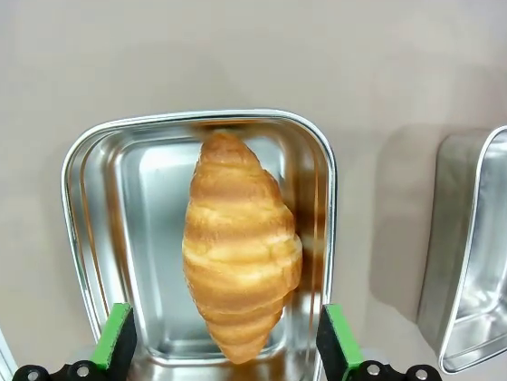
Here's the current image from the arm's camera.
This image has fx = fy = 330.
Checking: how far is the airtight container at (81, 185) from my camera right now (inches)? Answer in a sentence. The airtight container at (81, 185) sits 5.8 in from the camera.
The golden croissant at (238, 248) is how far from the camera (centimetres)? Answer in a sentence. From the viewpoint of this photo, the golden croissant at (238, 248) is 16.2 cm away.
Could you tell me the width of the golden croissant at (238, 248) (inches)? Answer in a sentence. The physical width of the golden croissant at (238, 248) comes out to 2.5 in.
